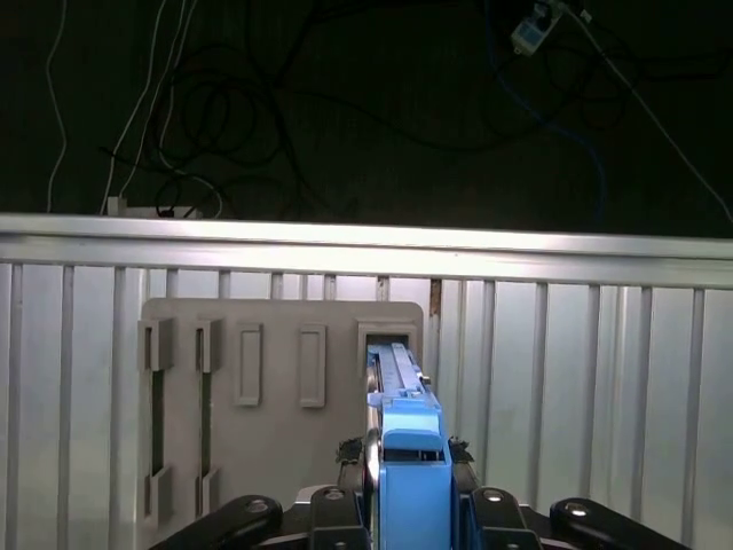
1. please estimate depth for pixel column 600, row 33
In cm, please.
Roughly 115.2 cm.
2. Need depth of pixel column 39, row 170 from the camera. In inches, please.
Roughly 47.3 in.
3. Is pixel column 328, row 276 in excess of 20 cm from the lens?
Yes.
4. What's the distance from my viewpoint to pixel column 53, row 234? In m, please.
Roughly 0.340 m.
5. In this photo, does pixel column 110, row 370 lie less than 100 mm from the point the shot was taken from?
No.
